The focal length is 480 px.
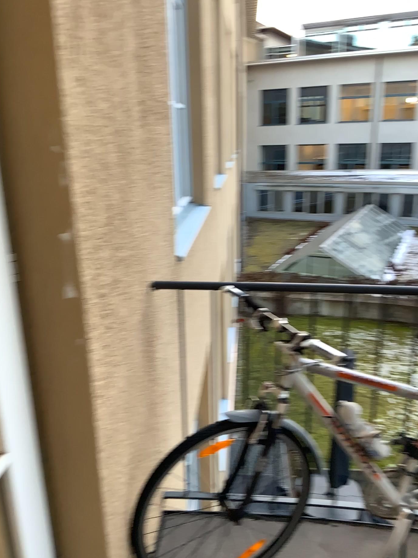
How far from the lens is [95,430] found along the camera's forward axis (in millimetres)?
1230

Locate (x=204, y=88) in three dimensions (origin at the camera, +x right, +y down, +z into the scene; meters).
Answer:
(-0.04, -1.64, 4.13)

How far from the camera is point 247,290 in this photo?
6.05 ft

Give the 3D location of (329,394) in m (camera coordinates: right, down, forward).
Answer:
(0.44, 0.42, 1.76)

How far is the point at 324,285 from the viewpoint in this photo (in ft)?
6.00

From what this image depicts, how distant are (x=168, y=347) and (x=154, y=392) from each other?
325mm

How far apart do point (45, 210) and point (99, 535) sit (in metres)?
0.89

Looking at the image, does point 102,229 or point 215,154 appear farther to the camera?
point 215,154

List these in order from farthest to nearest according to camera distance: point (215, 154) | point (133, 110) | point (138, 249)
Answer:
point (215, 154), point (138, 249), point (133, 110)

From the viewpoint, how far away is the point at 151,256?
1874mm

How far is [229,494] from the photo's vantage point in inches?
69.4

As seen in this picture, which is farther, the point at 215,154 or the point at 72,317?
the point at 215,154

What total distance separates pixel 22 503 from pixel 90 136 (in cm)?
88

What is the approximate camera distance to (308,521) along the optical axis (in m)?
2.02

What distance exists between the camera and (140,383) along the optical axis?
5.52 feet

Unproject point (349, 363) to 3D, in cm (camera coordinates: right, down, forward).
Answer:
(46, 28, 159)

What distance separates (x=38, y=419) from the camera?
1.22 metres

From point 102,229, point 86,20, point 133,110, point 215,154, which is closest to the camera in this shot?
point 86,20

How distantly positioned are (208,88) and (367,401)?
320cm

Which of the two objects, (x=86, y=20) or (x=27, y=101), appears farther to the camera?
(x=86, y=20)

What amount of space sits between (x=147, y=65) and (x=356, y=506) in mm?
1886

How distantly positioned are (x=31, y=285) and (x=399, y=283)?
1.30 m

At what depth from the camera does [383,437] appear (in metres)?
1.80
